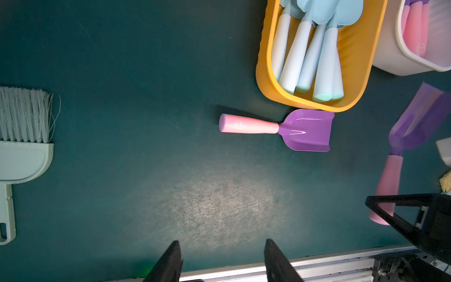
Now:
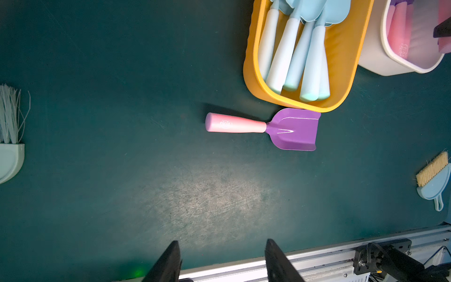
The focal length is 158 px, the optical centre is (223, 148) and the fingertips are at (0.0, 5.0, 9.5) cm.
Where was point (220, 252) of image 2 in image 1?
[232, 254]
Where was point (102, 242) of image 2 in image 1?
[119, 239]
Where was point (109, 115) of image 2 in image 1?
[129, 116]
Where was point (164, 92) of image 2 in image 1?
[180, 94]
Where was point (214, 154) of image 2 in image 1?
[227, 155]
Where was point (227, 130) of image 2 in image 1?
[240, 130]
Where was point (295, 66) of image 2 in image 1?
[307, 67]
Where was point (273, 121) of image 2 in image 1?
[285, 122]
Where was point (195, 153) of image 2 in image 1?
[209, 153]
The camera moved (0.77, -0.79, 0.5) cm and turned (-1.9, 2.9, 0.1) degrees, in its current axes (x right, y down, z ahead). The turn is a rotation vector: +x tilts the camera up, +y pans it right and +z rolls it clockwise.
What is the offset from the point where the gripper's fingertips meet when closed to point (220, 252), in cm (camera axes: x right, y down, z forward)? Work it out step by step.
In image 1: (232, 254)
Lens distortion: small
Corrected for the turn = (232, 254) rotated by (1.9, -2.9, -0.1) degrees = (224, 246)
Disparity in y = 246 - 252 = -6 px, too small to triangulate
Depth ~ 30.3 cm
Right of the camera ~ -0.6 cm
Down from the camera ~ 18.7 cm
From the fingertips = (right, down, depth) - fingertips = (-0.6, 18.7, 30.3) - (0.0, 5.0, 9.5) = (-0.6, 13.7, 20.8) cm
Between the fingers? no
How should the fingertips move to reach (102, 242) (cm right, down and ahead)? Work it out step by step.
In image 1: (119, 239)
Lens distortion: small
Corrected for the turn = (119, 239) rotated by (1.9, -2.9, -0.1) degrees = (109, 235)
Disparity in x = 109 - 102 = 7 px, too small to triangulate
Depth ~ 24.4 cm
Right of the camera ~ -18.8 cm
Down from the camera ~ 13.7 cm
From the fingertips = (right, down, depth) - fingertips = (-18.8, 13.7, 24.4) - (0.0, 5.0, 9.5) = (-18.8, 8.7, 14.9) cm
Between the fingers? no
